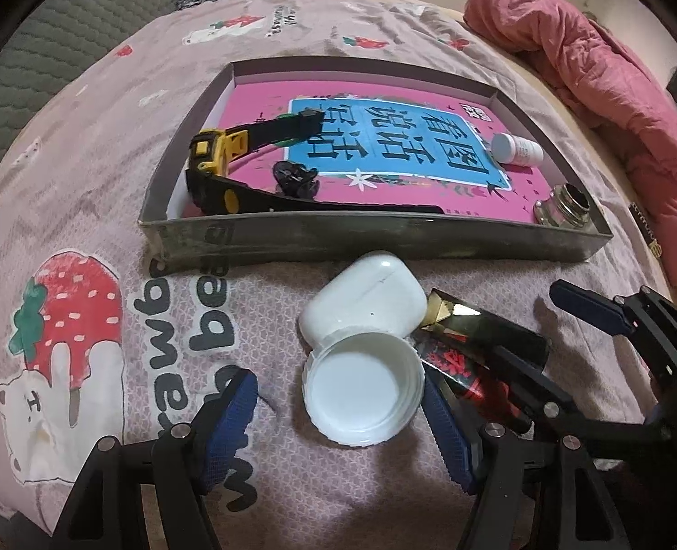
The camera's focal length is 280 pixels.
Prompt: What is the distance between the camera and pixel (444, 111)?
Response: 23.7 centimetres

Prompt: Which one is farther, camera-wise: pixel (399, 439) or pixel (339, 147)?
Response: Pixel (339, 147)

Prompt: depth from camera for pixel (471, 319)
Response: 12.7 centimetres

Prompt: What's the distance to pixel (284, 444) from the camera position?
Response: 10.4 centimetres

